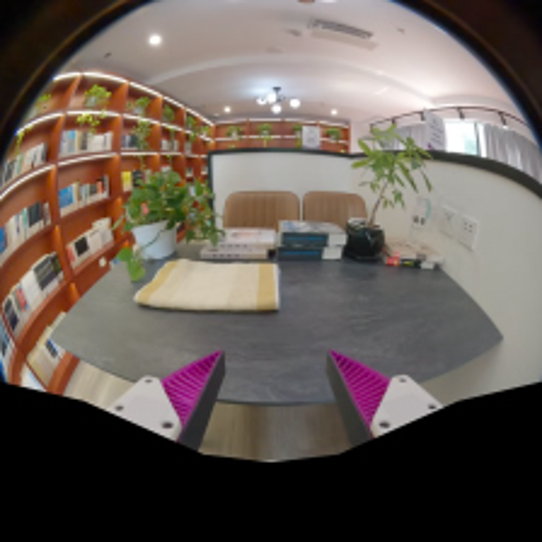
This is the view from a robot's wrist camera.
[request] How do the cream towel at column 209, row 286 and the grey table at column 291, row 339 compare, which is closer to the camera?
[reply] grey table
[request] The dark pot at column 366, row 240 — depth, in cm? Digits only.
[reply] 60.3
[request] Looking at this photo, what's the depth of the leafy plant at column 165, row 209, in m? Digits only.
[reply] 0.579
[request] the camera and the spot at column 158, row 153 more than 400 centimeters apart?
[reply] No.
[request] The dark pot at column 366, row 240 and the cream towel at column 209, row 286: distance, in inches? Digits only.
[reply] 18.6
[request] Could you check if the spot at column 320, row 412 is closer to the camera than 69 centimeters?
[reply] No.
